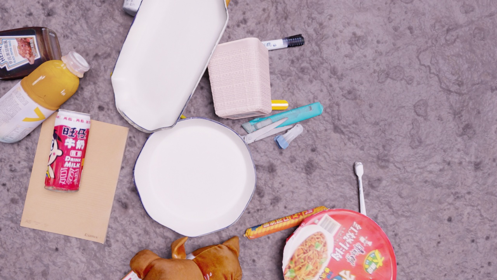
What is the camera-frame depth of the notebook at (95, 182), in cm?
63.0
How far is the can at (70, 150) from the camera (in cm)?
59.6
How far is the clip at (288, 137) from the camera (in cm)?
64.3
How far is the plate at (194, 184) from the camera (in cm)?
61.3
